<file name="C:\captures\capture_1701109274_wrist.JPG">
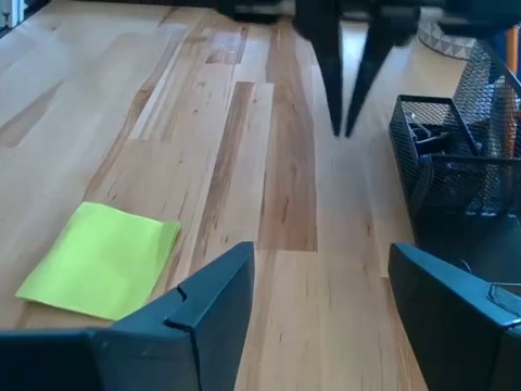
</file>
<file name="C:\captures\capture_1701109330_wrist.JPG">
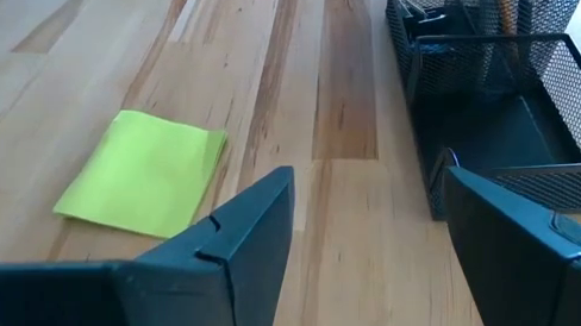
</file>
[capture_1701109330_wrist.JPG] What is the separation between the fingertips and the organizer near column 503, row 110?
about 8 inches
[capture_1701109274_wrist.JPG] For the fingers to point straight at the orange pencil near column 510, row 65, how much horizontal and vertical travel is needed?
6 inches right / 2 inches up
